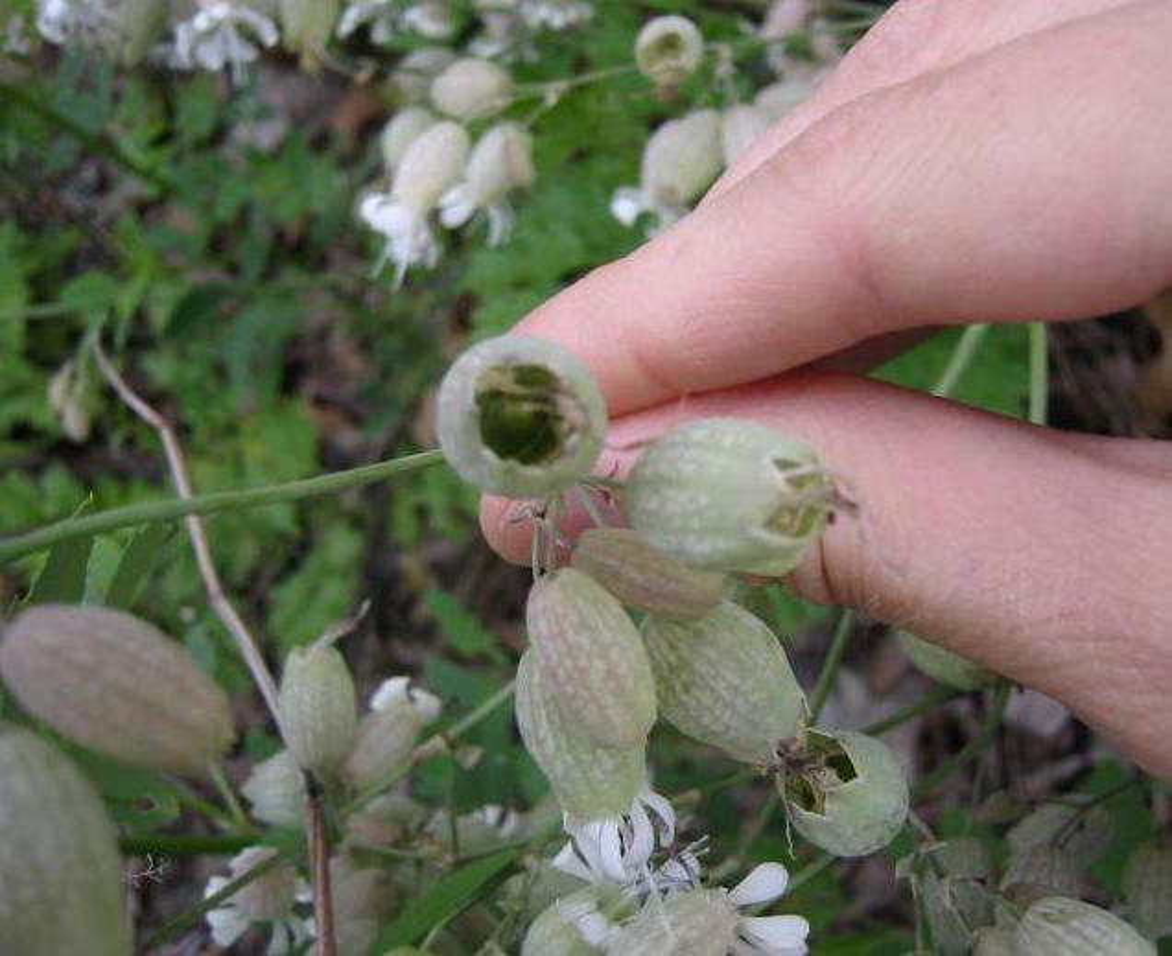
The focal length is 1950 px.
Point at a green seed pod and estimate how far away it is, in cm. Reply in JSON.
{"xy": [728, 496], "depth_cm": 15.4}
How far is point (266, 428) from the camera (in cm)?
34.3
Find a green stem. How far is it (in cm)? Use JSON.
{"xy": [188, 844], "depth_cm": 19.2}
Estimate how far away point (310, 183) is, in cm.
30.6
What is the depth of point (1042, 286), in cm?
17.7
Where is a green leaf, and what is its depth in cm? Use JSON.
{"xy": [445, 899], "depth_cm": 18.9}
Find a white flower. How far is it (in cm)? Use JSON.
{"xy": [417, 198], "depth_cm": 25.7}
